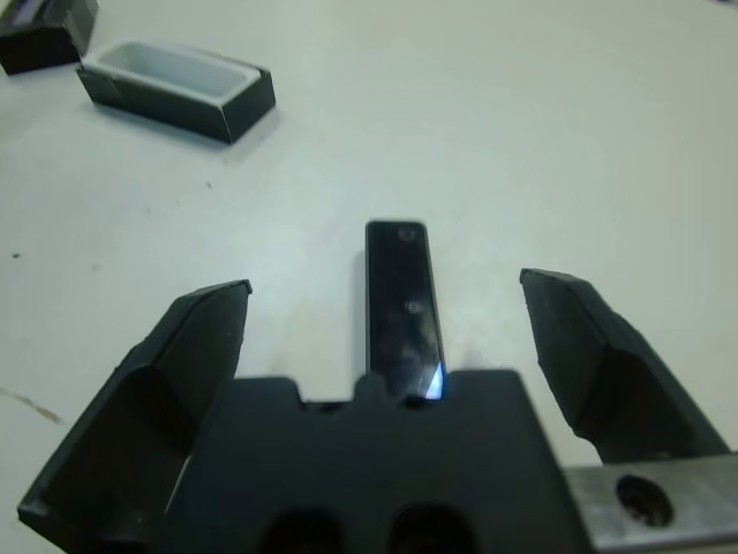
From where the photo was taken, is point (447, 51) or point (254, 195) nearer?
point (254, 195)

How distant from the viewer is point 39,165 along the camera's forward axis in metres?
0.18

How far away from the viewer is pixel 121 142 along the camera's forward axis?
189 millimetres

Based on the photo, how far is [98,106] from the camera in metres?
0.20

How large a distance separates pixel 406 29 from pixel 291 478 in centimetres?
34.7

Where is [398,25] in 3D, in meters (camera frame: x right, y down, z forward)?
(0.015, -0.230, 0.289)

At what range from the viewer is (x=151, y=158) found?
0.601 feet

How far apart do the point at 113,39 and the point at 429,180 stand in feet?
0.90

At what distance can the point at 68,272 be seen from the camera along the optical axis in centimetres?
14.3

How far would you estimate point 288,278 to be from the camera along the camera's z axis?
0.15 metres

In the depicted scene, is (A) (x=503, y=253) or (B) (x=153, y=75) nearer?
(A) (x=503, y=253)

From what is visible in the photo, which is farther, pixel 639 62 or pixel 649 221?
pixel 639 62

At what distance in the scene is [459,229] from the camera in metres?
0.17

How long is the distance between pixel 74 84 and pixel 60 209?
12.3 cm

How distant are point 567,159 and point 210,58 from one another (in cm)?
22.3

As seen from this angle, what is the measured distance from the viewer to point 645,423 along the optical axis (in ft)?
0.21

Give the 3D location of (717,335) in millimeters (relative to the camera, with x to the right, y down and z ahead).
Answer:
(151, 17, 150)

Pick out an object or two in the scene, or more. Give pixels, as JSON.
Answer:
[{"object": "box", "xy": [179, 87]}]
